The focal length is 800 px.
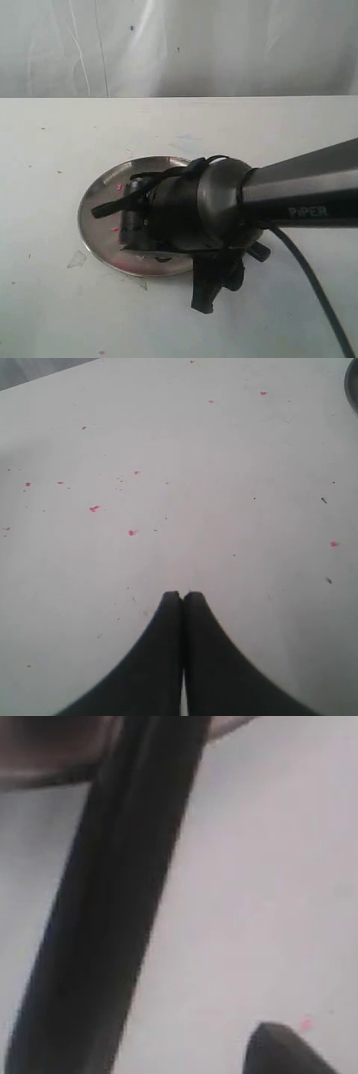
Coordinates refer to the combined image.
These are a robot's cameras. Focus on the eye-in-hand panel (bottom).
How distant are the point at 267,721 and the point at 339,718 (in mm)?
32

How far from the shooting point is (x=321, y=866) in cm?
26.3

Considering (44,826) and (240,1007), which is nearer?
(44,826)

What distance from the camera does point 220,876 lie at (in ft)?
0.727

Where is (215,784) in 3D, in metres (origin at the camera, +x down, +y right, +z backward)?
(-0.027, 0.009, -0.200)

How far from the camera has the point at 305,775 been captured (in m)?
0.229

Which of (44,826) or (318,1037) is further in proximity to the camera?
(318,1037)

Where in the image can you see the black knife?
(119, 861)

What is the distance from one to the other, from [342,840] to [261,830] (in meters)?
0.048

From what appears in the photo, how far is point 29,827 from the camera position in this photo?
0.526ft

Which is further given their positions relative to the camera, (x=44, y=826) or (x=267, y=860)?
(x=267, y=860)

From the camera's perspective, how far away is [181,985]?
0.762 ft

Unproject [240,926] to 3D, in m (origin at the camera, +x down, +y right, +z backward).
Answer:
(0.009, 0.018, -0.242)

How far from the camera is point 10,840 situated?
158 millimetres

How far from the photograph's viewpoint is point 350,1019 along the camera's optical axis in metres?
0.336

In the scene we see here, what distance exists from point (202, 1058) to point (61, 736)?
0.152 meters

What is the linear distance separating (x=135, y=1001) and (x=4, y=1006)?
1.86 inches

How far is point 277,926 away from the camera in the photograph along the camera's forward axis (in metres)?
0.259
